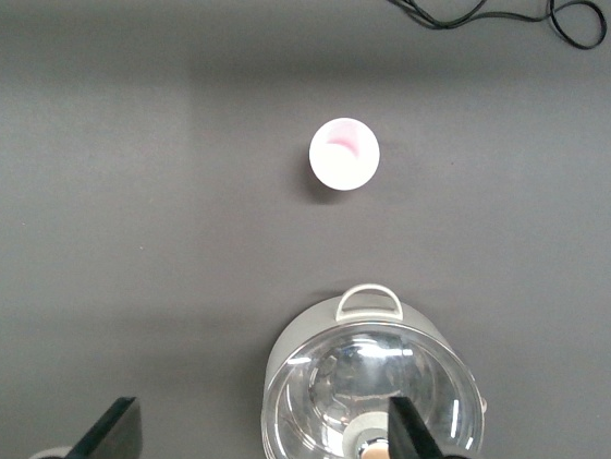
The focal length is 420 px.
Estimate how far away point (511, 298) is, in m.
0.564
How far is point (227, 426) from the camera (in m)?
0.605
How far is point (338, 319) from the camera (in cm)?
45.5
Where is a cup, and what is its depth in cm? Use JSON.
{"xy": [344, 149], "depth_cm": 52.6}
